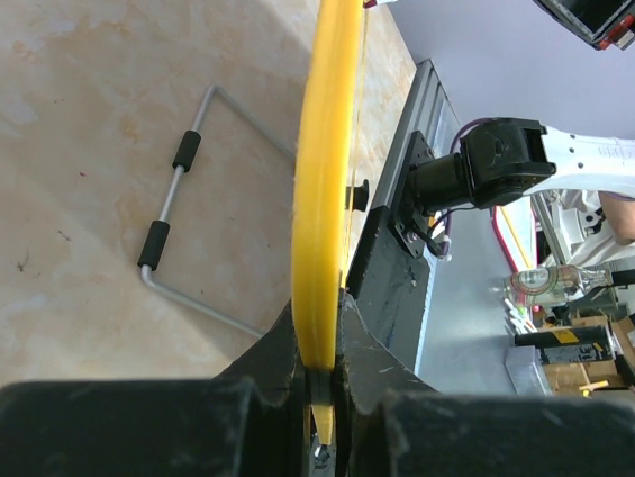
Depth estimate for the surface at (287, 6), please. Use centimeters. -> 40.8 cm
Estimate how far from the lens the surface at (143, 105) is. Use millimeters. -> 253 mm
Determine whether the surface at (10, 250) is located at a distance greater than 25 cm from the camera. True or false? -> false
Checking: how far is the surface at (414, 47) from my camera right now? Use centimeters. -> 74.6 cm
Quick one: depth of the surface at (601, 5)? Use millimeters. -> 241 mm
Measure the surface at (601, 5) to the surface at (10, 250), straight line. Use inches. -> 12.6 in
